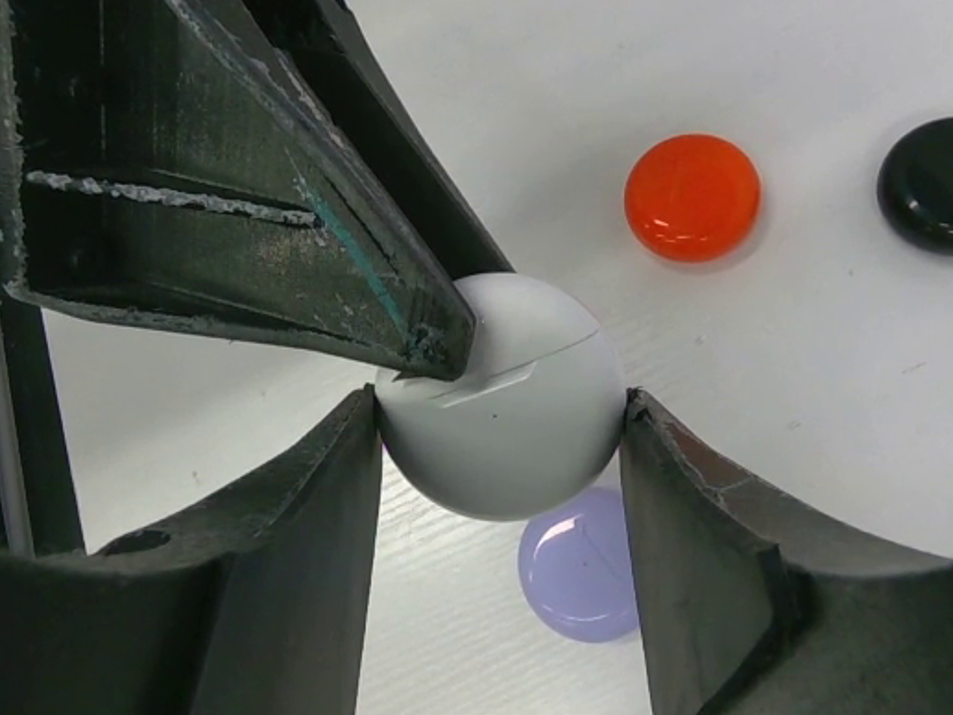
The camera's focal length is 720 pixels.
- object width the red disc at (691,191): 1.9 in
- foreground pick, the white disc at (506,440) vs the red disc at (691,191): the white disc
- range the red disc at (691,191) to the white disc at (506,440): 6.2 in
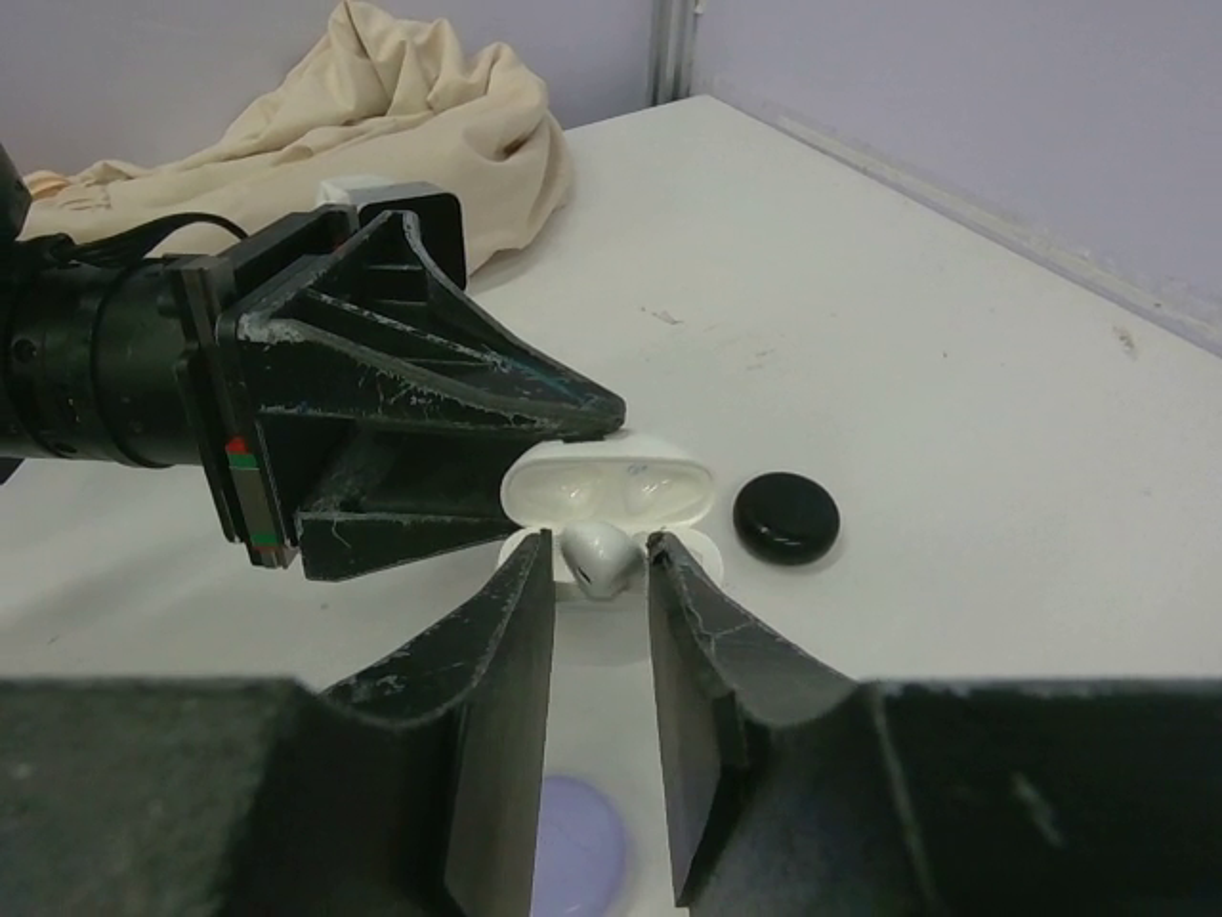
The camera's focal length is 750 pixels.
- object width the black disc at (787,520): 1.9 in
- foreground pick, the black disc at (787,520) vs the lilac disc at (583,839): the lilac disc
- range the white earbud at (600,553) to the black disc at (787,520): 8.0 in
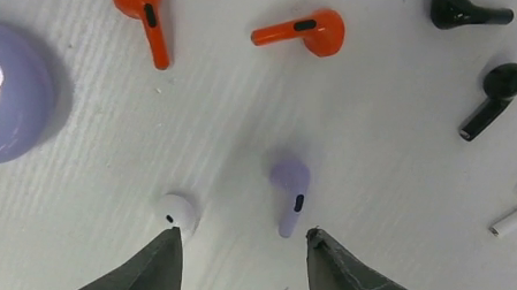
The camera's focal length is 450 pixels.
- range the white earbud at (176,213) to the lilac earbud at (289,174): 1.9 in
